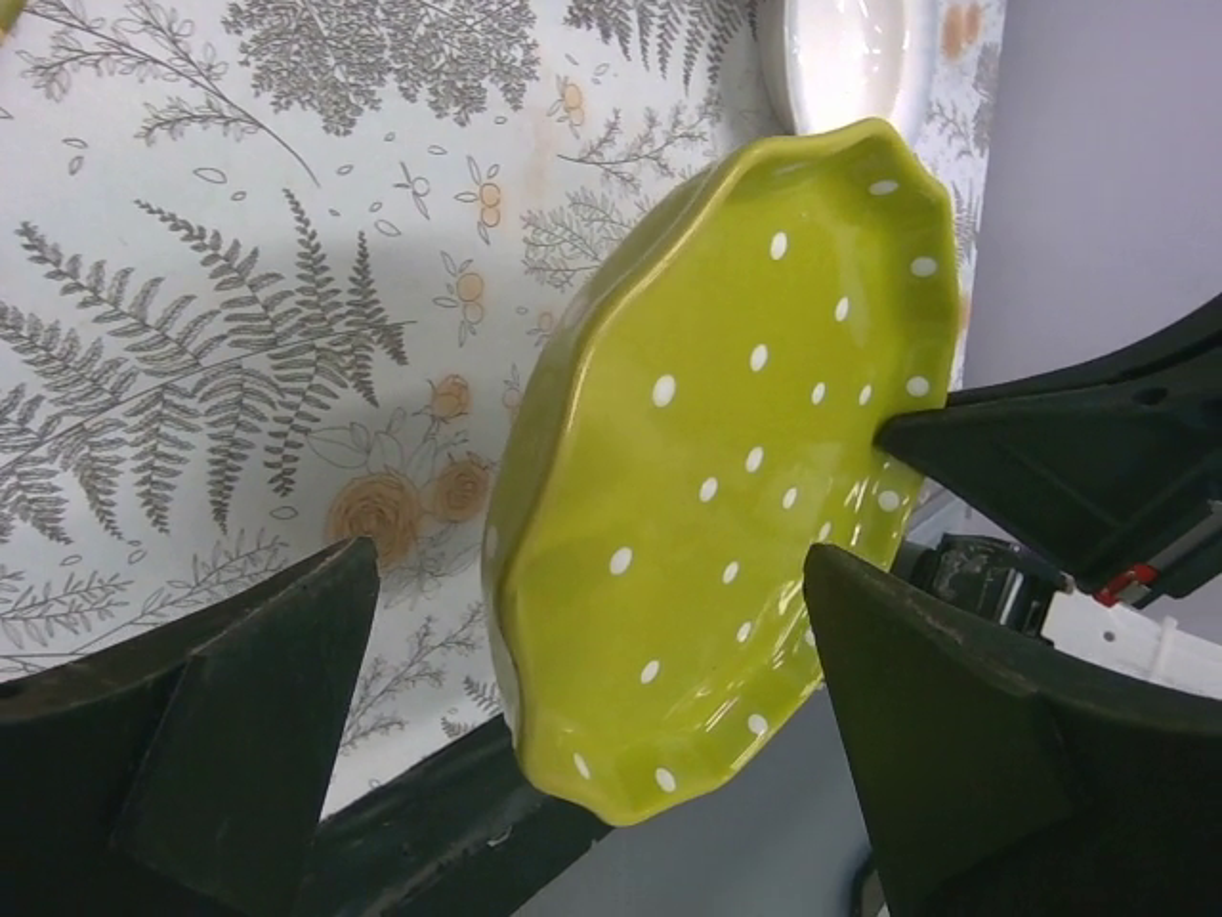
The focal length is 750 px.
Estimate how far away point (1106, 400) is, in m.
0.235
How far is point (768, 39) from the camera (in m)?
0.390
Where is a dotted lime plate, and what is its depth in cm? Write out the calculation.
Pixel: (715, 386)
Opposite edges: (550, 791), (884, 123)
Span in pixels = √((884 - 550)² + (791 - 123)²) = 747 px
Real span ≈ 17.1 cm
Distance = focal length · real span / span in pixels = 750 · 17.1 / 747 = 17.2 cm
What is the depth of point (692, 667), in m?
0.228
